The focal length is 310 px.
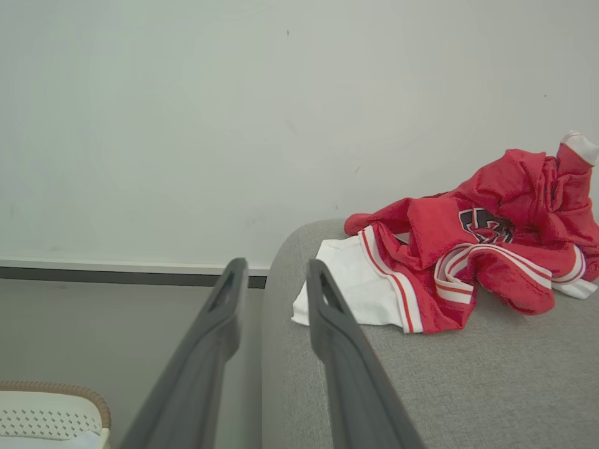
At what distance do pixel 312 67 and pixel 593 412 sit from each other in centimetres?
61.7

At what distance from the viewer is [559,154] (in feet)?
1.00

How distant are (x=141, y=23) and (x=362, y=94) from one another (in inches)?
16.75

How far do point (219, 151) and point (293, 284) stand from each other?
39.4cm

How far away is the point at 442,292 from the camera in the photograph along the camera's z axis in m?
0.28

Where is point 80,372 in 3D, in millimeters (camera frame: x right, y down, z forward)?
(-434, 293, 548)

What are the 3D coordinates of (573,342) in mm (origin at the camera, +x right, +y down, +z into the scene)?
(241, 103, 264)

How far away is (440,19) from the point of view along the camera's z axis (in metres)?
0.59

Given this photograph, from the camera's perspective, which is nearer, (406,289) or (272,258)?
(406,289)

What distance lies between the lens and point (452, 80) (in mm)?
644

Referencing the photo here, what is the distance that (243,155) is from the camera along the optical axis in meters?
0.67

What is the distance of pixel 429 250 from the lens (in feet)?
1.05

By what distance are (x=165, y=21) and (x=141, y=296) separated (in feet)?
2.00

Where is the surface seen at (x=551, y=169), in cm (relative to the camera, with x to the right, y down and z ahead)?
(24.2, -5.3, 30.4)

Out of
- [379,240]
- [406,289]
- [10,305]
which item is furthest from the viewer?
[10,305]

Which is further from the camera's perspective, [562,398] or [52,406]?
[52,406]

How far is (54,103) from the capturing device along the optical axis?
22.73 inches

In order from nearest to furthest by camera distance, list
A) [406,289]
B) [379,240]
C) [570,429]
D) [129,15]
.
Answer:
1. [570,429]
2. [406,289]
3. [379,240]
4. [129,15]

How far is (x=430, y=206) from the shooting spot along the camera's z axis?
1.115 ft

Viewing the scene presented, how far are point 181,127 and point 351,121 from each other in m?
0.35

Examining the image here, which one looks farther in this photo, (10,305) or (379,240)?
(10,305)

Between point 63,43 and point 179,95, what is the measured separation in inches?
8.59

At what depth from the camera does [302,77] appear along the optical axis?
0.61 m
